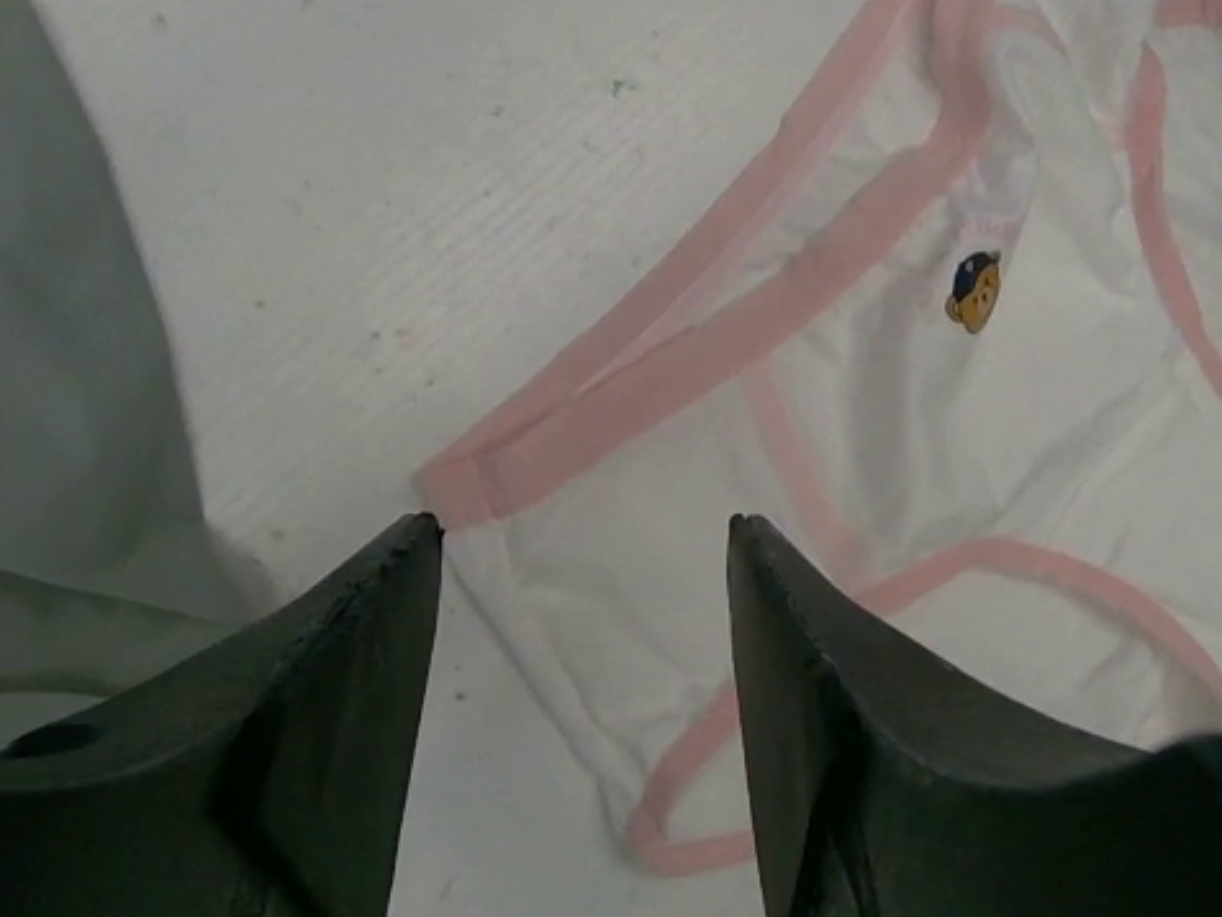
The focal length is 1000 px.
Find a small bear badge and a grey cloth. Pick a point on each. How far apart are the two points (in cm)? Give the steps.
Small bear badge: pixel (976, 283), depth ≈ 27.7 cm
Grey cloth: pixel (6, 532), depth ≈ 19.9 cm
Difference across the image ≈ 22.8 cm
Depth difference = 27.7 - 19.9 = 7.8 cm
Total distance = √(difference across the image² + depth difference²) = √(22.8² + 7.8²) = 24.1 cm
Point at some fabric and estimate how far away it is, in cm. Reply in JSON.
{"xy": [1028, 327], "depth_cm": 28.0}
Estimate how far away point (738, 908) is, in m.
0.253
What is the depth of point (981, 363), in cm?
27.6
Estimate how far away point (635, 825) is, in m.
0.249
